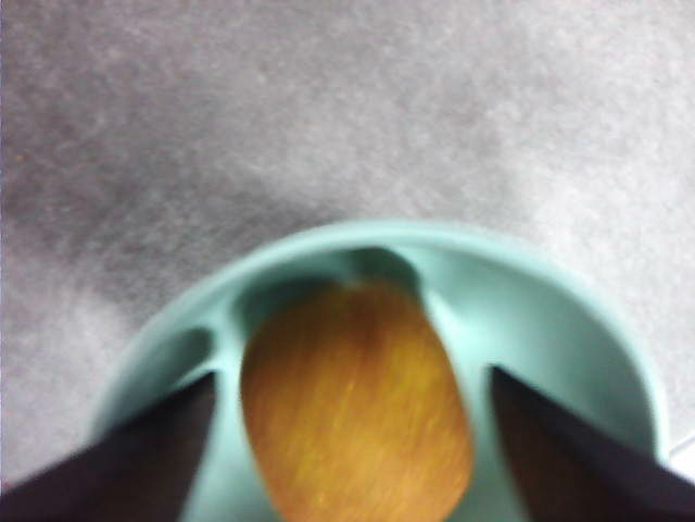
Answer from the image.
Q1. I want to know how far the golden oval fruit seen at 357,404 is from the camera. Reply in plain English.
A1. The depth is 10.1 cm.

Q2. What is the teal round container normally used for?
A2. Holding food or small items

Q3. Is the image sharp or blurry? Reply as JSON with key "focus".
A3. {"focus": "blurry"}

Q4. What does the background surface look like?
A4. Mottled grey

